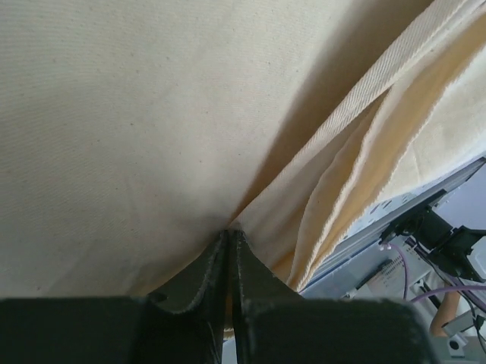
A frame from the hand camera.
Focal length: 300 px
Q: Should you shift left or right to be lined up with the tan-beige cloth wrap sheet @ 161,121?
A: left
